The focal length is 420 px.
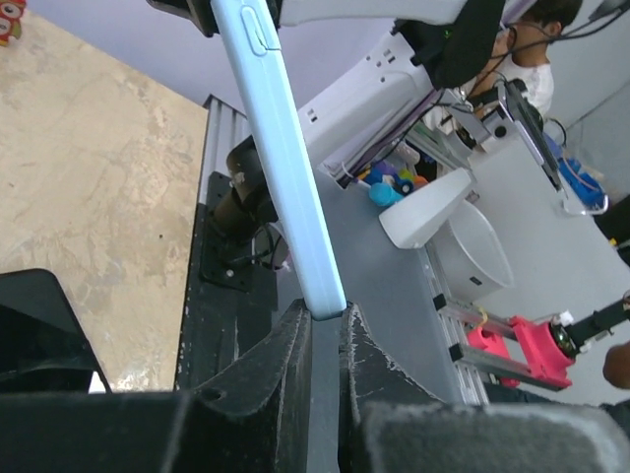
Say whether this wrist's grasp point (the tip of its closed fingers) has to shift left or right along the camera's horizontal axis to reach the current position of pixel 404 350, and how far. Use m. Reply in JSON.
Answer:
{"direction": "right", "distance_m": 0.145}

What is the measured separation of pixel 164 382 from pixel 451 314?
0.605 metres

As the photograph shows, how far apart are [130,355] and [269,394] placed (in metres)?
0.401

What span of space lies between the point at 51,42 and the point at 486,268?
1077 millimetres

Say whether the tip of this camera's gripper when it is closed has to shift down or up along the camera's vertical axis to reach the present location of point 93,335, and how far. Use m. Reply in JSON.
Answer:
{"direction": "down", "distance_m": 0.068}

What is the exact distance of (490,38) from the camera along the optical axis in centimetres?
41.1

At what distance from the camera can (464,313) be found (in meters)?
0.876

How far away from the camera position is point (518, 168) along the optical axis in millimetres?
2676

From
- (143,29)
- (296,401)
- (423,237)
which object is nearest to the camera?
(296,401)

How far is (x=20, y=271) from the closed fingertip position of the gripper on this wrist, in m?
0.365

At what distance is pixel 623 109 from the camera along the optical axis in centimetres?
261.6

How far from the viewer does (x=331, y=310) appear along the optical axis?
133 mm

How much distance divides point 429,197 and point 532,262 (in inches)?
77.57

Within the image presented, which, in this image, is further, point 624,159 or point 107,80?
point 624,159

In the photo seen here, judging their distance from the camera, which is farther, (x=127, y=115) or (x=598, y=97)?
(x=598, y=97)

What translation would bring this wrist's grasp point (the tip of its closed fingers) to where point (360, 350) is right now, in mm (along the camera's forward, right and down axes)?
(-51, 6, 1)

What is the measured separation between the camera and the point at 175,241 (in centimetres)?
54.2

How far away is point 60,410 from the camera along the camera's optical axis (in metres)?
0.034

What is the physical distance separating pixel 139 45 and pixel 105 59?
0.187 feet

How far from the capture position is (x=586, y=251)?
2.263 metres

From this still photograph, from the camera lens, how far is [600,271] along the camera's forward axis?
7.161ft

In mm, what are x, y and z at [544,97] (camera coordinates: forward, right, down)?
(1487, 846, -513)

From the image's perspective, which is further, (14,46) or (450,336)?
(450,336)

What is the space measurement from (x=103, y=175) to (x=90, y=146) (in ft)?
0.153

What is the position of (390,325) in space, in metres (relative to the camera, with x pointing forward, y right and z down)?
(0.709, 0.129, 0.151)

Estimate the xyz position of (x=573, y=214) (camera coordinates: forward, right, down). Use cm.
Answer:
(237.5, 153.0, -13.2)

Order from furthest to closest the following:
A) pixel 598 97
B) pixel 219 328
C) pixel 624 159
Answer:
pixel 598 97, pixel 624 159, pixel 219 328
